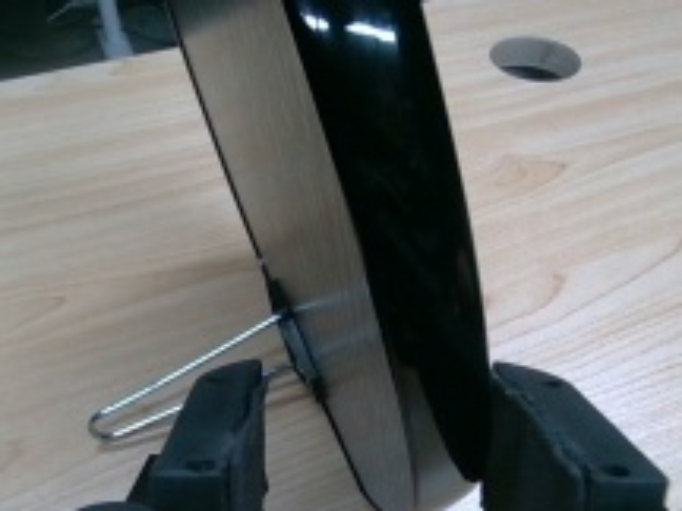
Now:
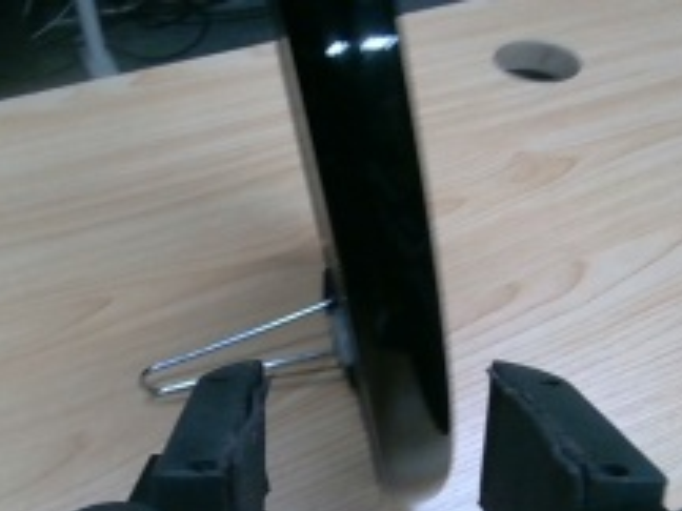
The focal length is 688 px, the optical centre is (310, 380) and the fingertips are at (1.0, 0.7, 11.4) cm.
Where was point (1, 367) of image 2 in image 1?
out of view
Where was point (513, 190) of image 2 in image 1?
[496, 196]
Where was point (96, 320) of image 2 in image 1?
[47, 320]
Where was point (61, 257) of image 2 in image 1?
[19, 252]
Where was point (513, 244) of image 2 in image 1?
[491, 252]
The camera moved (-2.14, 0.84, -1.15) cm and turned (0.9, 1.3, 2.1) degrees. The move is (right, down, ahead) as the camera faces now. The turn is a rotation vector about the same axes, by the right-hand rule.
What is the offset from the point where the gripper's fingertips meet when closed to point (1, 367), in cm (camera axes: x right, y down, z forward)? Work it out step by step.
Same point in image 1: out of view, so can't triangulate
Estimated depth ≈ 25.0 cm
Right of the camera = (x − centre x) × depth ÷ focal length = (1 − 310) × 25.0 ÷ 688 = -11.2 cm
Down from the camera = (y − centre y) × depth ÷ focal length = (367 − 380) × 25.0 ÷ 688 = -0.5 cm
Offset = (right, down, depth) − fingertips = (-11.2, -0.5, 25.0) − (1.0, 0.7, 11.4) = (-12.2, -1.2, 13.6) cm
Between the fingers? no
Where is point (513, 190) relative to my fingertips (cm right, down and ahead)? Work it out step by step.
Same point in image 1: (496, 196)
Lens distortion: small
With the camera's turn undone = (496, 196) rotated by (-0.9, -1.3, -2.1) degrees = (472, 202)
Shift in x = 472 − 513 = -41 px
Pixels from centre = 472 − 310 = 162 px
Depth = (focal length × move right − pixels from centre × move ahead) ÷ shift = (688 × (-2.14) − 162 × (-1.15)) ÷ (-41) = (-1472.32 − (-186.3)) ÷ (-41) = -1286.02 ÷ (-41) = 31.4 cm
Right of the camera = (x − centre x) × depth ÷ focal length = (513 − 310) × 31.4 ÷ 688 = 9.3 cm
Down from the camera = (y − centre y) × depth ÷ focal length = (190 − 380) × 31.4 ÷ 688 = -8.7 cm
Offset = (right, down, depth) − fingertips = (9.3, -8.7, 31.4) − (1.0, 0.7, 11.4) = (8.3, -9.4, 20.0) cm
Between the fingers? no
